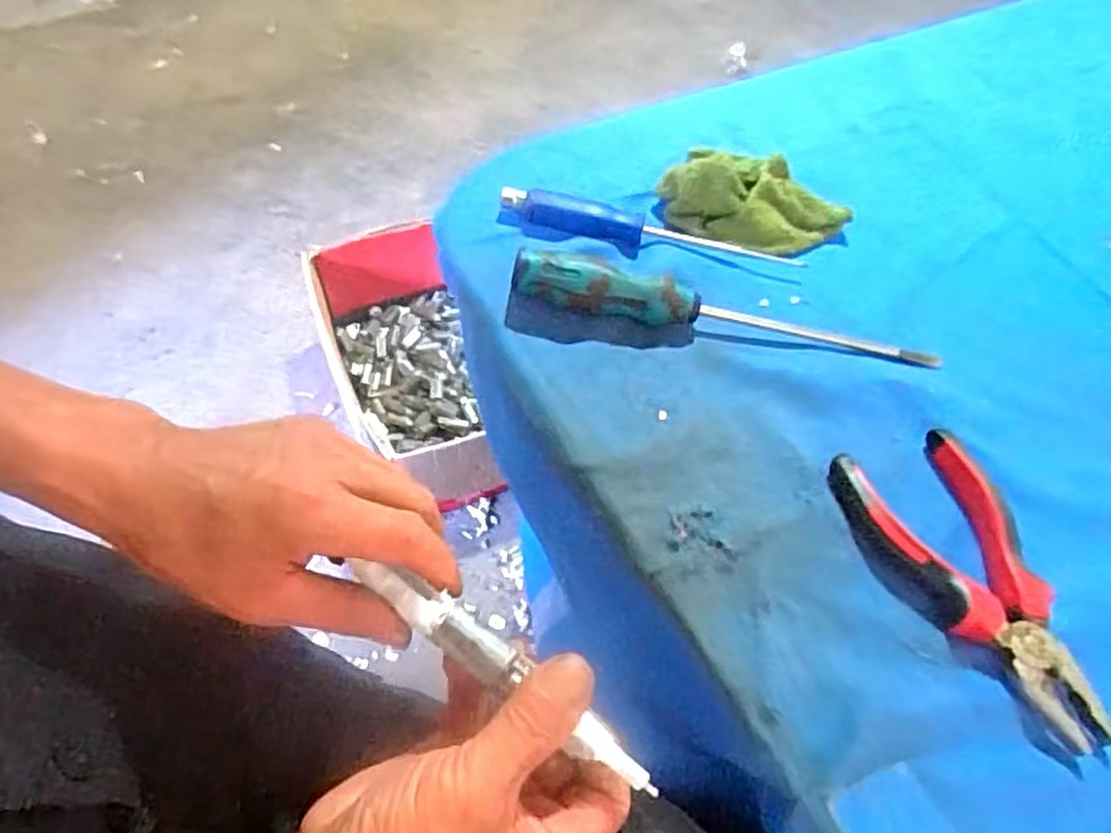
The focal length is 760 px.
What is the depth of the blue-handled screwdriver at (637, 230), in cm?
47.6
